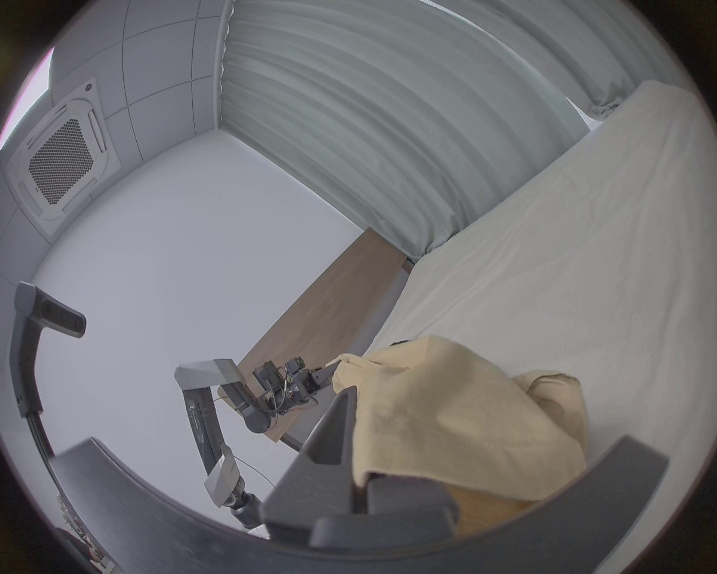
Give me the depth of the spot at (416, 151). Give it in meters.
The camera is 0.974 meters from the spot at (416, 151).
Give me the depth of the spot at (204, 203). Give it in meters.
The camera is 1.148 meters from the spot at (204, 203).
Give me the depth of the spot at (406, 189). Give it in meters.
The camera is 1.165 meters from the spot at (406, 189).
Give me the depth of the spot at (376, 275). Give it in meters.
The camera is 1.358 meters from the spot at (376, 275).
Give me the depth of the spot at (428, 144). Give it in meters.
The camera is 0.884 meters from the spot at (428, 144).
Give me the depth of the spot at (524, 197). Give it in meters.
The camera is 0.654 meters from the spot at (524, 197).
